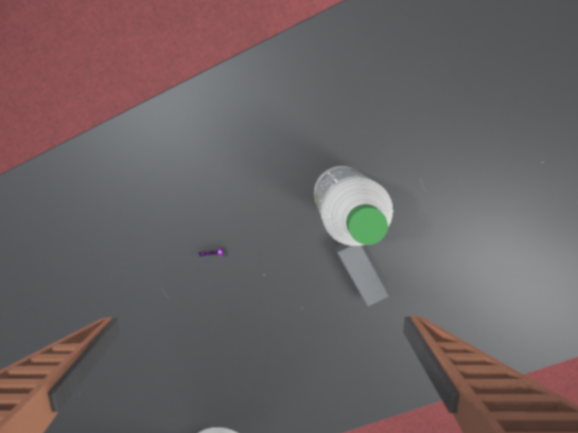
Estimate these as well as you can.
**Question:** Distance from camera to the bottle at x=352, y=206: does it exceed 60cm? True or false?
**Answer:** false

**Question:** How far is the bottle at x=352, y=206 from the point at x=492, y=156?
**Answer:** about 21.3cm

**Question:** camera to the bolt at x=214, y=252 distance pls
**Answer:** about 39.0cm

